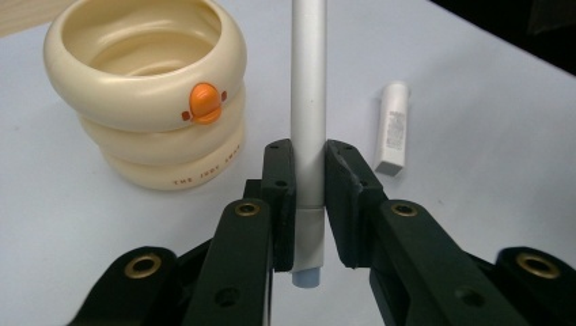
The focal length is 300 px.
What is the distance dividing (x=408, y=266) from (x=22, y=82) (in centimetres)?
31.9

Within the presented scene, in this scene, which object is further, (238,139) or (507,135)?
(507,135)

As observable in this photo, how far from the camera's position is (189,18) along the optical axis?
7.36 inches

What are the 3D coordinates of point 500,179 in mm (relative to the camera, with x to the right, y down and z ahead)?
(186, 15, 256)

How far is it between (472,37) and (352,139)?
0.25 m

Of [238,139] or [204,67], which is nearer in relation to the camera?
[204,67]

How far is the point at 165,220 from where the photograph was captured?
0.20 m

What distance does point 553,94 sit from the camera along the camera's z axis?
33.1cm

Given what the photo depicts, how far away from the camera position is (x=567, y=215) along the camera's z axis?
0.24m

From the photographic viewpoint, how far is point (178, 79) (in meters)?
0.14

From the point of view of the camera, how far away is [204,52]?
7.84 inches

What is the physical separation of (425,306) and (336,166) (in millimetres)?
45

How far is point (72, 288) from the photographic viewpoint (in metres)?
0.17

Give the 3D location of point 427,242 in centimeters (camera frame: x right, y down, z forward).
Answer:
(2.7, 1.6, 5.7)

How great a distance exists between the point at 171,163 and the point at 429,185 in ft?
0.65

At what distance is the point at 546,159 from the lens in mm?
276

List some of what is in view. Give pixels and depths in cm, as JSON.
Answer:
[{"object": "orange duck beak", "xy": [207, 103], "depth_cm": 14.3}, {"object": "white pen", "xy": [307, 102], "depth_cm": 9.0}, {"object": "small white tube", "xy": [393, 125], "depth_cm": 24.3}]

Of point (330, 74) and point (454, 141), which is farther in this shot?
point (330, 74)
